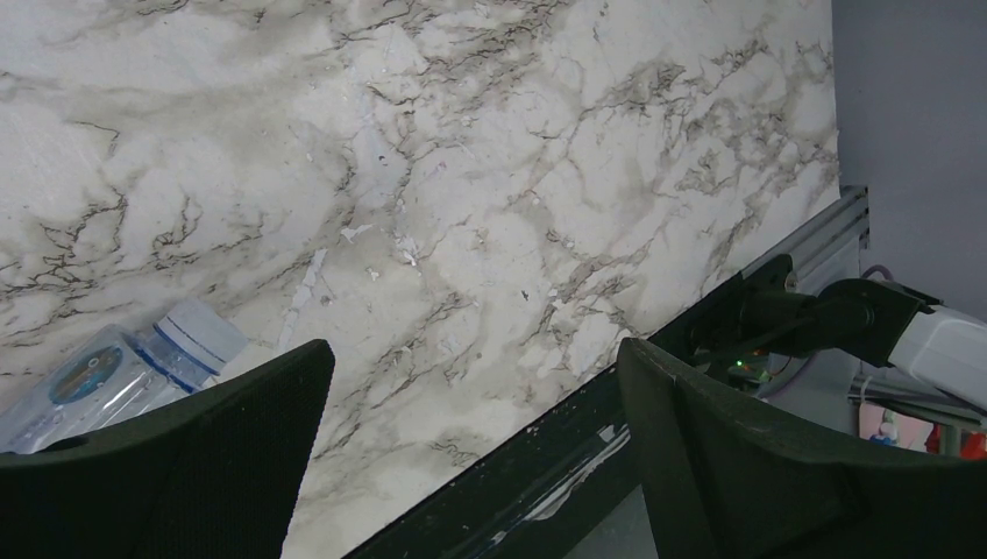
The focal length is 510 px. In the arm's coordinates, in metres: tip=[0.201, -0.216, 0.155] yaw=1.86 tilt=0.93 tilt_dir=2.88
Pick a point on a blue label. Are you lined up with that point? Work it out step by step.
Blue label: at (87, 373)
Going straight down, the gripper lands at: (320, 292)
Offset right in the picture ~ -0.099 m
Offset up in the picture ~ -0.021 m
Picture right, in the arm's axes = (cos(yaw), sin(yaw)) = (cos(1.86), sin(1.86)) = (-0.285, 0.958)
Picture up, in the arm's axes = (-sin(yaw), cos(yaw)) = (-0.958, -0.285)
Move = offset right * picture right + offset up * picture up = -0.099 * (-0.285, 0.958) + (-0.021) * (-0.958, -0.285) = (0.048, -0.089) m
Target = tip + move = (0.201, -0.216) + (0.048, -0.089) = (0.249, -0.305) m
Length of the move = sqrt(0.048**2 + (-0.089)**2) = 0.101 m
Lined up (within 0.02 m)? 0.101 >= 0.02, so no
